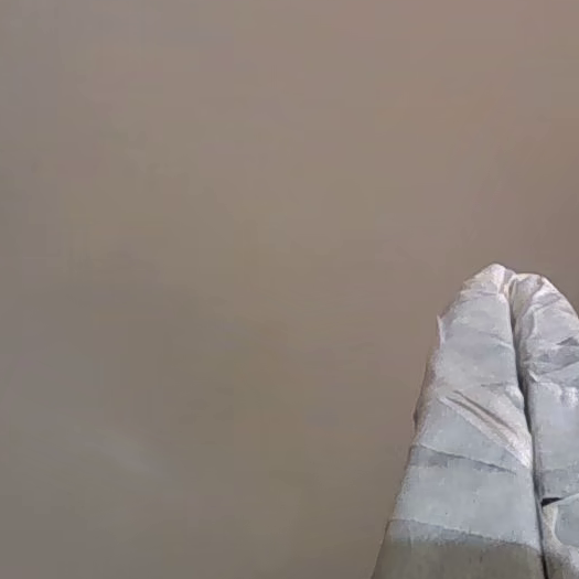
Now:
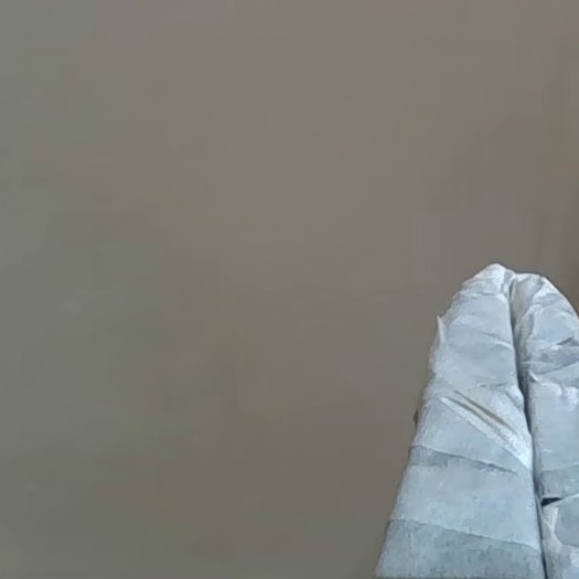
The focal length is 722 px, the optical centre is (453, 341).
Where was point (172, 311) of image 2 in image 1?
[138, 448]
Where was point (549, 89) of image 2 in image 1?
[571, 163]
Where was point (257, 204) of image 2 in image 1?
[237, 323]
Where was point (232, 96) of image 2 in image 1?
[203, 211]
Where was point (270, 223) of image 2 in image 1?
[253, 340]
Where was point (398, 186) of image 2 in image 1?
[401, 284]
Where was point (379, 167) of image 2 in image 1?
[380, 266]
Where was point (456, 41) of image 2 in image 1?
[468, 124]
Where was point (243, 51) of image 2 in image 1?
[215, 160]
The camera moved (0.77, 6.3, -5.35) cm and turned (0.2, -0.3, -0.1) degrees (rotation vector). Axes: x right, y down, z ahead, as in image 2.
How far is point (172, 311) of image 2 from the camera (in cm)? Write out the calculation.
Match in image 1: (138, 448)
Lens distortion: small
With the camera's turn undone = (138, 448) rotated by (-0.2, 0.3, 0.1) degrees = (142, 450)
Shift in y = 450 - 311 = 139 px
Pixels from centre = 450 - 341 = 109 px
Depth = (focal length * move down - pixels from centre * move ahead) / shift = (722 * 6.3 - 109 * (-5.35)) / 139 = (4548.6 - (-583.15)) / 139 = 5131.75 / 139 = 36.9 cm
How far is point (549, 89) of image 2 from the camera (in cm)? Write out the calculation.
Match in image 1: (571, 163)
Lens distortion: small
With the camera's turn undone = (571, 163) rotated by (-0.2, 0.3, 0.1) degrees = (575, 166)
Shift in y = 166 - 89 = 77 px
Pixels from centre = 166 - 341 = -175 px
Depth = (focal length * move down - pixels from centre * move ahead) / shift = (722 * 6.3 - (-175) * (-5.35)) / 77 = (4548.6 - 936.25) / 77 = 3612.35 / 77 = 46.9 cm
